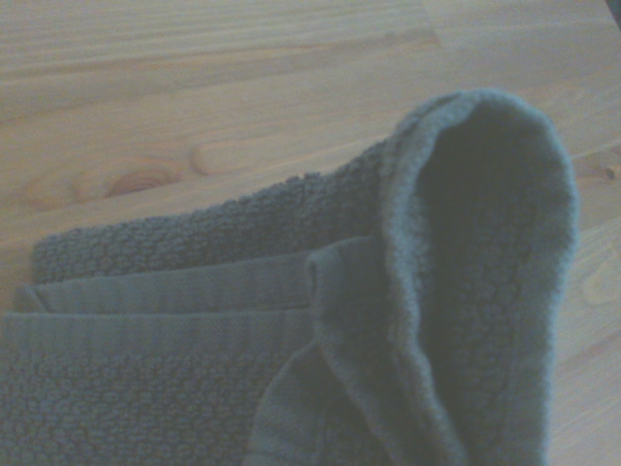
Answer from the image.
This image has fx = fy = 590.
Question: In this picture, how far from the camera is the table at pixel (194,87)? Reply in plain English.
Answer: The picture puts the table at pixel (194,87) at a depth of 0.296 m.

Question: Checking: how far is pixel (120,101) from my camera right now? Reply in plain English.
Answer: Looking through the camera, pixel (120,101) is about 0.277 m away.

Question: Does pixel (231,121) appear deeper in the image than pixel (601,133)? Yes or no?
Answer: no

